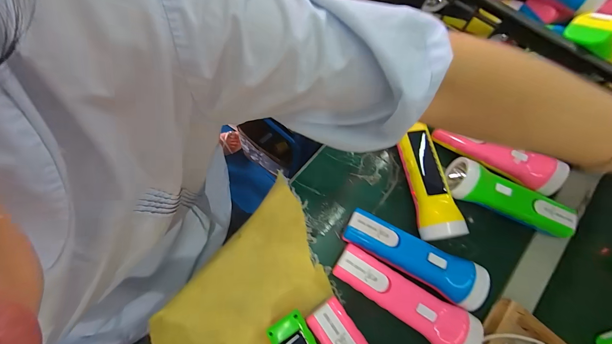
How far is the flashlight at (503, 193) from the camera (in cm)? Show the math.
Edge pixels: (445, 172), (577, 225)
Actual span: about 18.4 cm
Span in pixels = sqrt((577 - 445)^2 + (225 - 172)^2) = 142 px
Focal length: about 270 px
Distance from the camera = focal length * actual span / span in pixels = 270 * 18.4 / 142 = 35.0 cm
